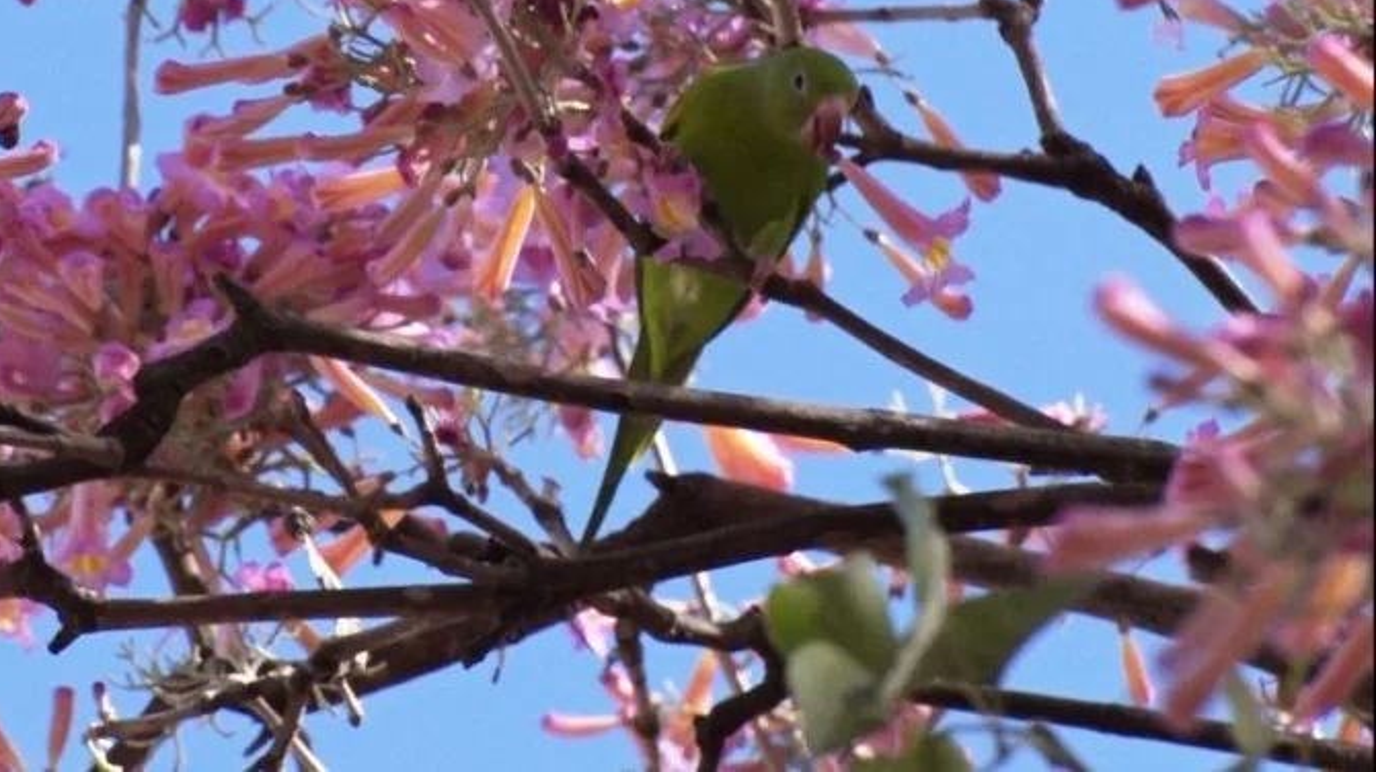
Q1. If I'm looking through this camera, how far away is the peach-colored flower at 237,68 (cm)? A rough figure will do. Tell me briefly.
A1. The depth of the peach-colored flower at 237,68 is 131 centimeters.

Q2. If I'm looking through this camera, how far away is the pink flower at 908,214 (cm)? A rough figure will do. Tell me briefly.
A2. The depth of the pink flower at 908,214 is 135 centimeters.

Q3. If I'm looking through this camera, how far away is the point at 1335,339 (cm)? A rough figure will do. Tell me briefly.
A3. The depth of the point at 1335,339 is 78 centimeters.

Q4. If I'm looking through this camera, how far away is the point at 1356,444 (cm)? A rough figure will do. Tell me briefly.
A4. The depth of the point at 1356,444 is 77 centimeters.

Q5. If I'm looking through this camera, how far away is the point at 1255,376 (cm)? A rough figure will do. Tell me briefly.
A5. The depth of the point at 1255,376 is 77 centimeters.

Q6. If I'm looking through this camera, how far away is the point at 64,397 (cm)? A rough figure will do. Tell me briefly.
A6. The depth of the point at 64,397 is 129 centimeters.

